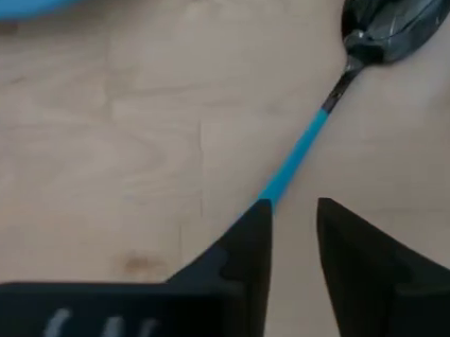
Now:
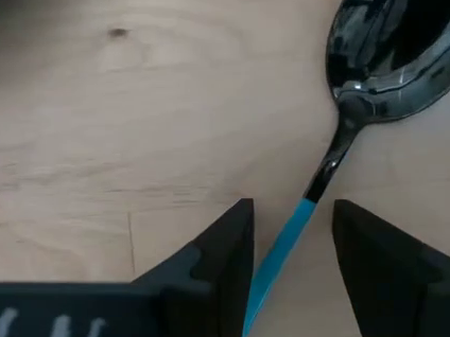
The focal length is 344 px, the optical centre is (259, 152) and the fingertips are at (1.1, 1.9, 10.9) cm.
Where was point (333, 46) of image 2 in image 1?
[348, 4]
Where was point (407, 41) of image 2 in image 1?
[398, 1]
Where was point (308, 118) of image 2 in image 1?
[325, 59]
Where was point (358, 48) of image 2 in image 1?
[365, 6]
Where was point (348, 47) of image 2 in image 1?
[358, 4]
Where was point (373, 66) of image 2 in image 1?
[373, 18]
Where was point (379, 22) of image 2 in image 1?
out of view
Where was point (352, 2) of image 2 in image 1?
out of view
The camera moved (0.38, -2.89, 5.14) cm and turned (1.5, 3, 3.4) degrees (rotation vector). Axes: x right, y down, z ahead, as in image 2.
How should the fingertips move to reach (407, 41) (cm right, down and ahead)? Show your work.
In image 1: (398, 1)
Lens distortion: small
Without the rotation = (398, 1) rotated by (-1.5, -3, -3.4) degrees = (367, 7)
Shift in x = 367 - 407 = -40 px
Pixels from centre = 367 - 259 = 108 px
Depth = (focal length · move right - pixels from centre · move ahead) / shift = (344 · 0.38 - 108 · 5.14) / (-40) = (130.72 - 555.12) / (-40) = -424.4 / (-40) = 10.6 cm
Right of the camera = (x - centre x) · depth / focal length = (407 - 259) · 10.6 / 344 = 4.6 cm
Down from the camera = (y - centre y) · depth / focal length = (41 - 152) · 10.6 / 344 = -3.4 cm
Offset = (right, down, depth) - fingertips = (4.6, -3.4, 10.6) - (1.1, 1.9, 10.9) = (3.5, -5.3, -0.3) cm
Is that point where the fingertips would close? no
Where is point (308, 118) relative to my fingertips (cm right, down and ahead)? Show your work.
In image 1: (325, 59)
Lens distortion: small
Without the rotation = (325, 59) rotated by (-1.5, -3, -3.4) degrees = (301, 66)
Shift in y = 66 - 118 = -52 px
Pixels from centre = 66 - 152 = -86 px
Depth = (focal length · move down - pixels from centre · move ahead) / shift = (344 · (-2.89) - (-86) · 5.14) / (-52) = (-994.16 - (-442.04)) / (-52) = -552.12 / (-52) = 10.6 cm
Right of the camera = (x - centre x) · depth / focal length = (308 - 259) · 10.6 / 344 = 1.5 cm
Down from the camera = (y - centre y) · depth / focal length = (118 - 152) · 10.6 / 344 = -1.0 cm
Offset = (right, down, depth) - fingertips = (1.5, -1.0, 10.6) - (1.1, 1.9, 10.9) = (0.4, -2.9, -0.3) cm
Is that point where the fingertips would close? no
